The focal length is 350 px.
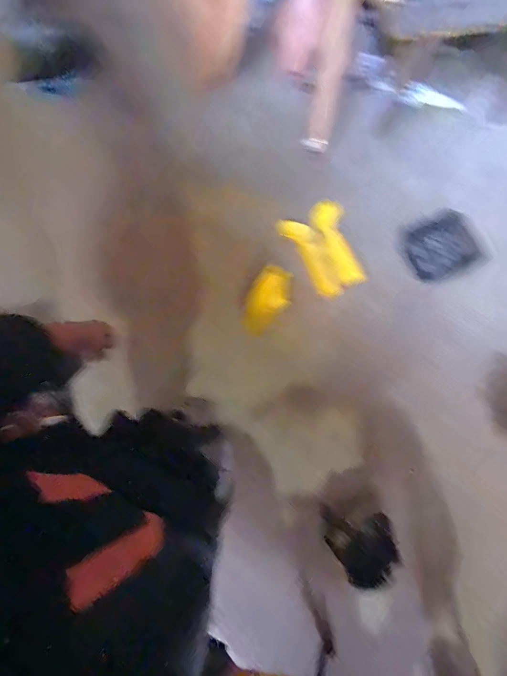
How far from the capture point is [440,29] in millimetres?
1615

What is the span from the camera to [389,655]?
1.332 meters

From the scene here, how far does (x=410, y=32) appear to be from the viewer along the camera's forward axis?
64.09 inches

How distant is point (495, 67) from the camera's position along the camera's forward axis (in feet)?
5.517

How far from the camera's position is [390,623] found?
4.482 ft

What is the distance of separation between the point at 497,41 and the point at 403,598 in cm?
244.8

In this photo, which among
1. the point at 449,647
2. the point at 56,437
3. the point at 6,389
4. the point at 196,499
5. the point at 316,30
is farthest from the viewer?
the point at 316,30

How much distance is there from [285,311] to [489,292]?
1.019 metres

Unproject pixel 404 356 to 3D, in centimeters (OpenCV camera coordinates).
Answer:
(67.1, 8.4, 157.3)

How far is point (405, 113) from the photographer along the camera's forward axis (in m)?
1.758

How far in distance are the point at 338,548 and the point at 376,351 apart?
2.615ft

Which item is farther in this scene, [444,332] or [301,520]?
[444,332]

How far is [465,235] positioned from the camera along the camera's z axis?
5.312 ft

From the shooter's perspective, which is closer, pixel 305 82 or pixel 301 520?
pixel 301 520

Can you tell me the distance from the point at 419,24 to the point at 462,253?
1.065m

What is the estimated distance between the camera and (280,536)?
4.687 feet

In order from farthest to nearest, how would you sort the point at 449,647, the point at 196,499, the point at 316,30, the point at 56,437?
the point at 316,30
the point at 449,647
the point at 196,499
the point at 56,437

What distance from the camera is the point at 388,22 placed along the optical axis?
1599 mm

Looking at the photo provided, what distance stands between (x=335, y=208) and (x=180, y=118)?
0.980m

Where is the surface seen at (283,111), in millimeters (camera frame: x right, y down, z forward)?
(156, -1164, 1816)

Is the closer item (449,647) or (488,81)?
(449,647)

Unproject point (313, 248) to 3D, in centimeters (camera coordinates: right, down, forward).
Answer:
(28.3, -41.7, 165.4)

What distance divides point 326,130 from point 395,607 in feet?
7.181
